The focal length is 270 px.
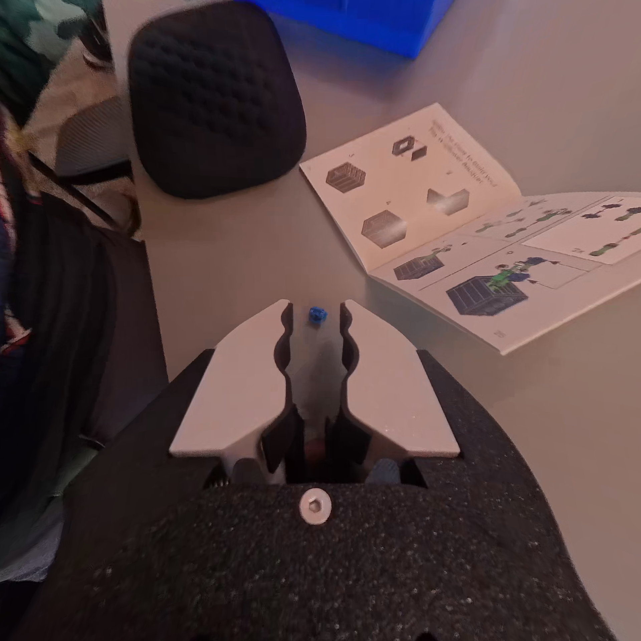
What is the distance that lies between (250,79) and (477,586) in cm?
28.5

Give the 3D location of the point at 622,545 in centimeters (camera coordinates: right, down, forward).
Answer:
(14.6, 10.9, 13.0)

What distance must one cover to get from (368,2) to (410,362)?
265 mm

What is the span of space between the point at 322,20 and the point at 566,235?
259 millimetres

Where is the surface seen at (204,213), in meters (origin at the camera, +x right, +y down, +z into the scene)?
(-0.084, -0.078, 0.194)

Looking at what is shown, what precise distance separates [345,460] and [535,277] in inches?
4.65

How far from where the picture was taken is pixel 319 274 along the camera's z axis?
177 millimetres

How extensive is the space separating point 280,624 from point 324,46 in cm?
34.1

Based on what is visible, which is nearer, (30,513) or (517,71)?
(30,513)

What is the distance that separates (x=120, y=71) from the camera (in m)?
0.235

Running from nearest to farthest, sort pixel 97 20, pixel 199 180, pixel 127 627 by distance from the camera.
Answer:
1. pixel 127 627
2. pixel 199 180
3. pixel 97 20

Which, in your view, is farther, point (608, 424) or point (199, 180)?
point (199, 180)

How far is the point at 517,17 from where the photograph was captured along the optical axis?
23.0cm

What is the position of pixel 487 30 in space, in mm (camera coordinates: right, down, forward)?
(142, -246, 228)

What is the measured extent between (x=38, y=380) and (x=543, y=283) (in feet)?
0.801

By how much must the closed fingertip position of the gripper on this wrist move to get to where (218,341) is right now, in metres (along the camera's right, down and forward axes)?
(-0.062, 0.021, 0.024)

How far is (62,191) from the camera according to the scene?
1.121m

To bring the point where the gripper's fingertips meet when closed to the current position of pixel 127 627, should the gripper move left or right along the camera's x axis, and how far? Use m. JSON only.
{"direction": "left", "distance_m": 0.025}

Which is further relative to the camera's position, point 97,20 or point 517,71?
point 97,20

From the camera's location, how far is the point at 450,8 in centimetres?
23.7

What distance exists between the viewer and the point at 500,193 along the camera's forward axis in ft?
0.596

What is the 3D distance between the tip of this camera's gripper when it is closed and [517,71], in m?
0.257

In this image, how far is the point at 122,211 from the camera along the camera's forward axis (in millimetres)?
1047

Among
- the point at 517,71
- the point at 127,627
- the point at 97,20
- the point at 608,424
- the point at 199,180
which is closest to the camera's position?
the point at 127,627

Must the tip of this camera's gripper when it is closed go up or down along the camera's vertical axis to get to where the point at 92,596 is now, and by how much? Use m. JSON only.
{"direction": "down", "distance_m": 0.049}

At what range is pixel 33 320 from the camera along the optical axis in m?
0.148

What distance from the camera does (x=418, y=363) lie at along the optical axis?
89 millimetres
